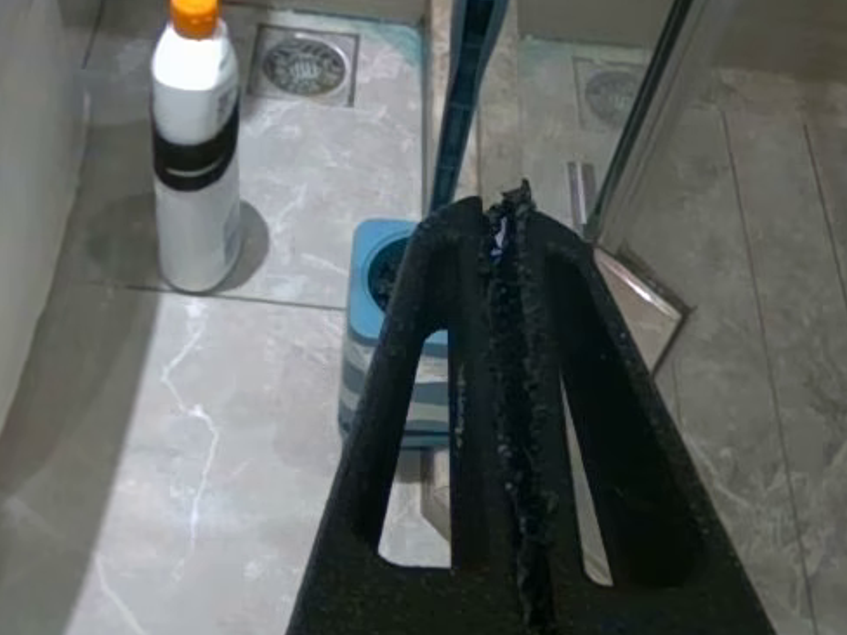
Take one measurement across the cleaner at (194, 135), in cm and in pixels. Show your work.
Actual size ~ 6.1 cm
Endpoints: (151, 135), (236, 135)
Size in pixels = 236 - 151 = 85 px
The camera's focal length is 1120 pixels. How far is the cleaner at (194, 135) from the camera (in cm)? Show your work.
Depth = focal length * actual size / size in pixels = 1120 * 6.1 / 85 = 80.4 cm
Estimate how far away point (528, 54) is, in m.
1.068
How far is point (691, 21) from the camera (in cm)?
45.4
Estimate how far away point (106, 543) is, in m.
0.784
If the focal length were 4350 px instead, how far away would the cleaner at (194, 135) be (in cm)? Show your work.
Depth = focal length * actual size / size in pixels = 4350 * 6.1 / 85 = 312.2 cm
